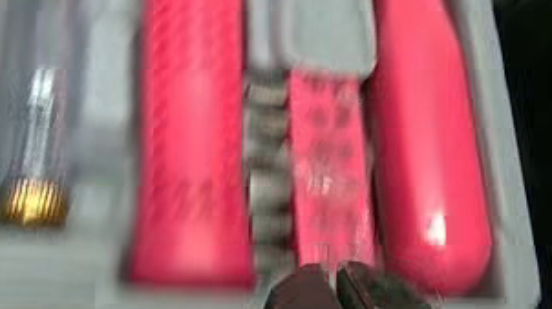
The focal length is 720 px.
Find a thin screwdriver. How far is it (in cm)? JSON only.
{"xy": [191, 244], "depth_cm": 13.2}
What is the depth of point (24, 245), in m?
0.12
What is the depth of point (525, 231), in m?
0.15
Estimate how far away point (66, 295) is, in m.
0.12
